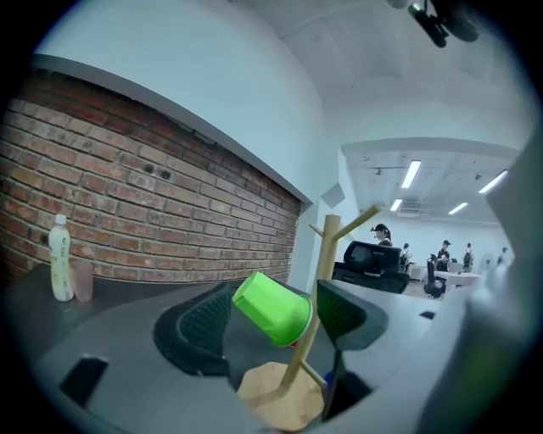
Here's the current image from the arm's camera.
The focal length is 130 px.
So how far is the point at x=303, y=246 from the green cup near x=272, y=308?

106.3 centimeters

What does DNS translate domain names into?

IP addresses

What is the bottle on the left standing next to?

It's next to a small pinkish-brown cup-like object on the dark tabletop.

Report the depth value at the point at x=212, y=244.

59.5 centimeters

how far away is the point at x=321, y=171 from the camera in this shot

118.1 centimeters

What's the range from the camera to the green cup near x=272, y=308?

11.9 centimeters

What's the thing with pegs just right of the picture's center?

It's a wooden stand with angled pegs, like a mug tree.

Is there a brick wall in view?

Yes, there's a brick wall on the left side.

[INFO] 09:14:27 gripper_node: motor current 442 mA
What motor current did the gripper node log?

442 mA

